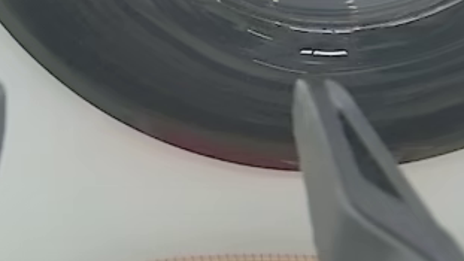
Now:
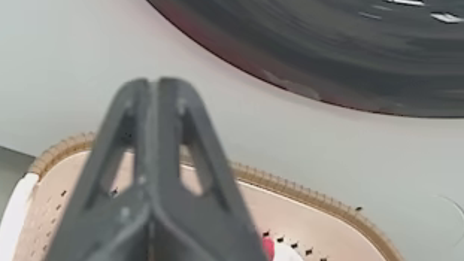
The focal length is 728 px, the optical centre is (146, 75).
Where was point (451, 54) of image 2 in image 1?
[442, 87]
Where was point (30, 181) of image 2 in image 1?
out of view
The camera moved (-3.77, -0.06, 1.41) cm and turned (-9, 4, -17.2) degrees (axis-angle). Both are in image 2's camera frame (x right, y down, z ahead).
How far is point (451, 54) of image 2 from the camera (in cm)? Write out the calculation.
In image 1: (442, 87)
Lens distortion: small
Corrected for the turn = (442, 87) rotated by (9, -4, 17.2) degrees = (386, 53)
Disparity in x = 386 − 451 = -65 px
Pixels from centre = 386 − 146 = 240 px
Depth = (focal length × move right − pixels from centre × move ahead) / disparity = (728 × (-3.77) − 240 × 1.41) / (-65) = (-2744.56 − 338.4) / (-65) = -3082.96 / (-65) = 47.4 cm
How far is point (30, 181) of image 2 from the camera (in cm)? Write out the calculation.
In image 1: out of view, so can't triangulate
Depth ≈ 46.5 cm
